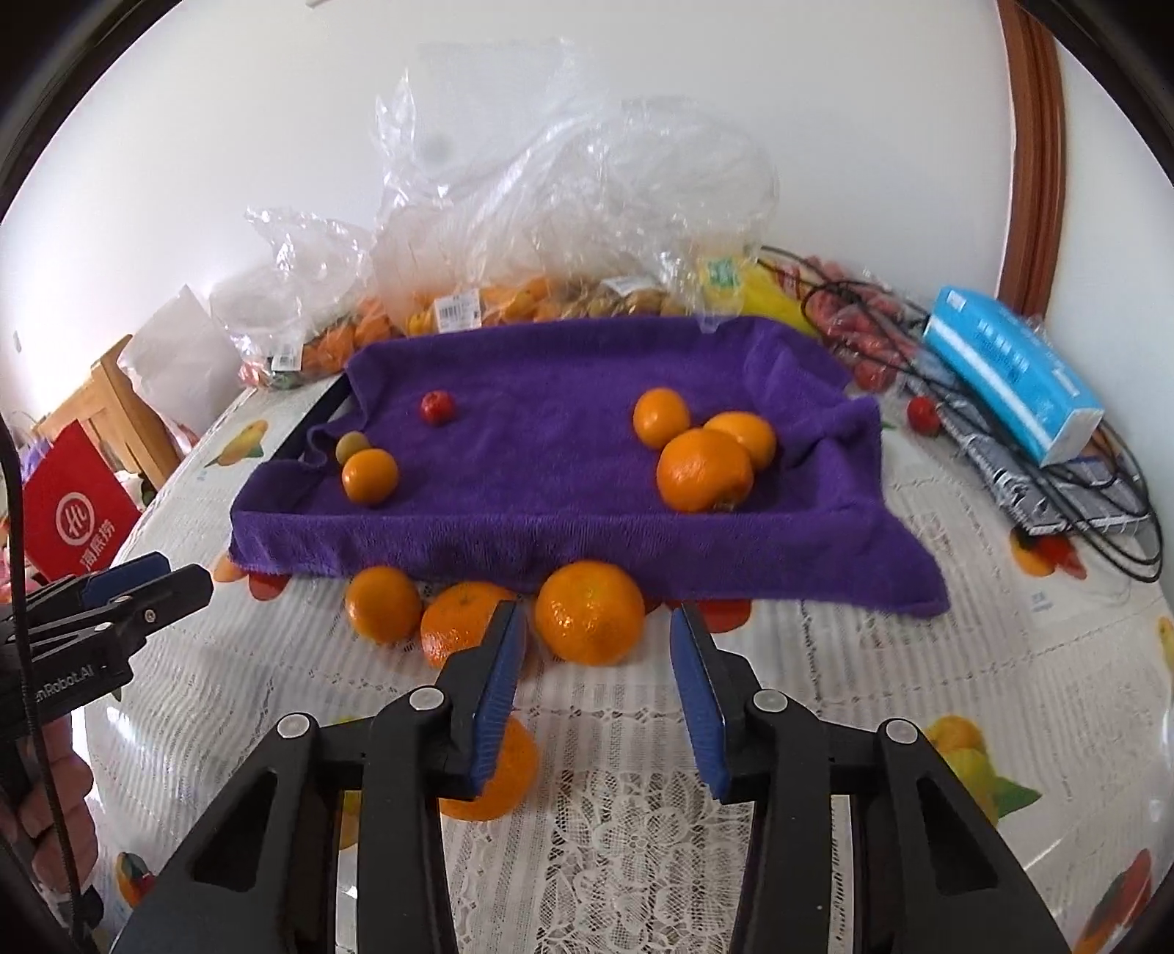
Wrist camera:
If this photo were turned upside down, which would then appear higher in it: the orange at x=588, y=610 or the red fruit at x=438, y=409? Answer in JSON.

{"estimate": "the orange"}

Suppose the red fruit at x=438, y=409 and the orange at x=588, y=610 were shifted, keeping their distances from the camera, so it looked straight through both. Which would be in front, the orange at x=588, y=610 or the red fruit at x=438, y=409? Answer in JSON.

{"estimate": "the orange"}

